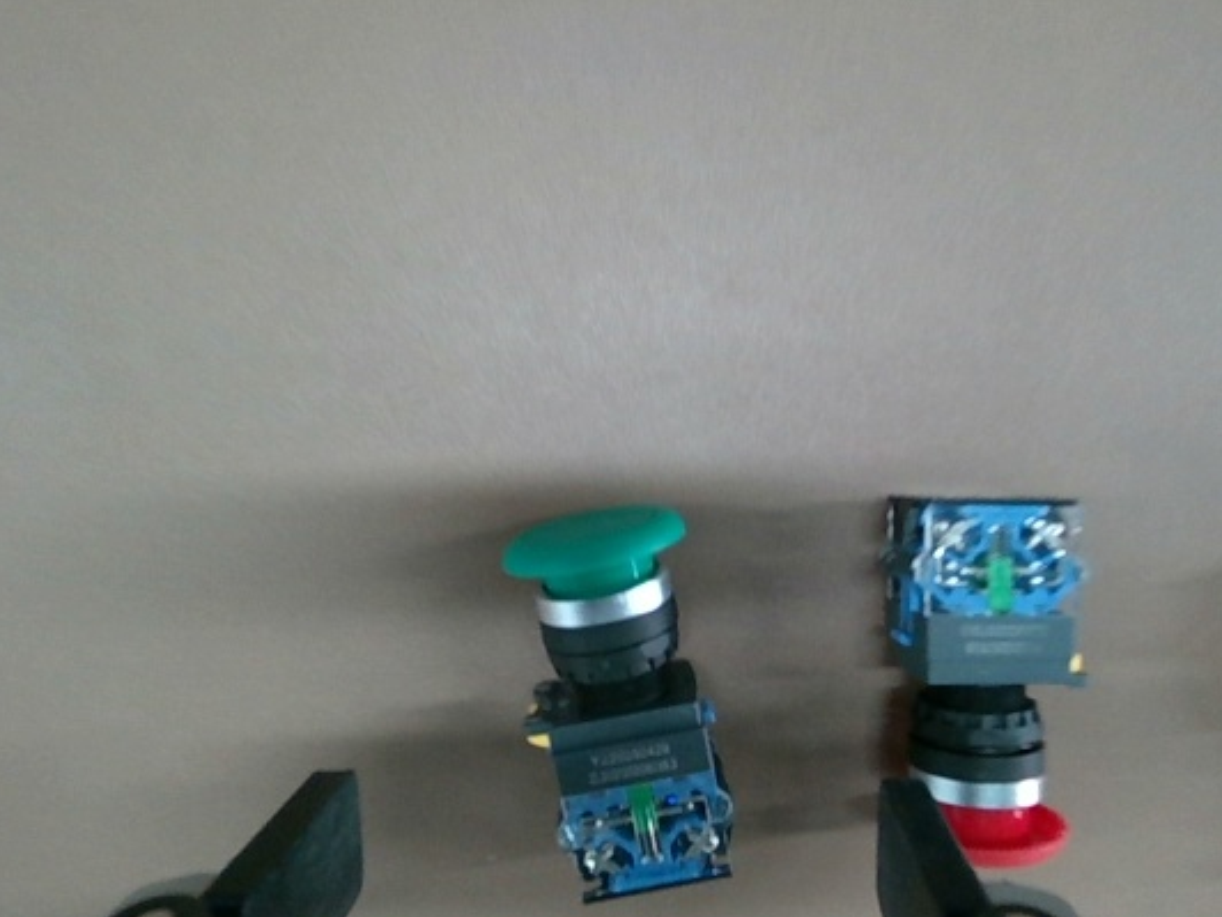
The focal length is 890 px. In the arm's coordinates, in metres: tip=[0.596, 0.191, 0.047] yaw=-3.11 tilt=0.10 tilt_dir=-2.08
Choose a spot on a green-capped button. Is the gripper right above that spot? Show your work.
Green-capped button: pixel (614, 692)
Spot straight below the gripper: (627, 758)
Gap right in the picture ≈ -0.003 m
Gap up in the picture ≈ 0.012 m
Picture right, in the arm's axes = (cos(yaw), sin(yaw)) = (cos(-3.11), sin(-3.11)) = (-1.000, -0.032)
Picture up, in the arm's axes = (-sin(yaw), cos(yaw)) = (0.032, -1.000)
Move = gap right × picture right + gap up × picture up = -0.003 × (-1.000, -0.032) + 0.012 × (0.032, -1.000) = (0.003, -0.012) m
Target = tip + move = (0.596, 0.191) + (0.003, -0.012) = (0.599, 0.179) m
Distance to move = √(0.003² + (-0.012)²) = 0.012 m
Lined up (within 0.02 m)? 0.012 < 0.02, so yes
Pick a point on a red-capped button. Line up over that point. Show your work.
Red-capped button: pixel (984, 706)
Spot straight below the gripper: (627, 758)
Gap right in the picture ≈ 0.078 m
Gap up in the picture ≈ 0.007 m
Picture right, in the arm's axes = (cos(yaw), sin(yaw)) = (cos(-3.11), sin(-3.11)) = (-1.000, -0.032)
Picture up, in the arm's axes = (-sin(yaw), cos(yaw)) = (0.032, -1.000)
Move = gap right × picture right + gap up × picture up = 0.078 × (-1.000, -0.032) + 0.007 × (0.032, -1.000) = (-0.078, -0.009) m
Target = tip + move = (0.596, 0.191) + (-0.078, -0.009) = (0.518, 0.182) m
Distance to move = √((-0.078)² + (-0.009)²) = 0.079 m
Lined up already (within 0.02 m)? 0.079 ≥ 0.02, so no
